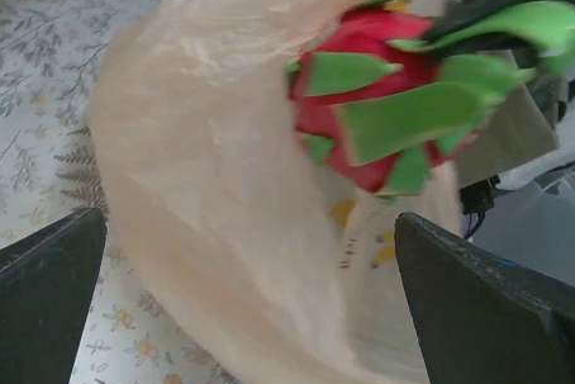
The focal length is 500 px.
the red-and-green dragon fruit at pixel [386, 112] left or right of hand = Right
the red-and-green dragon fruit at pixel [386, 112] along-axis offset from the fingertips = 5.2 centimetres
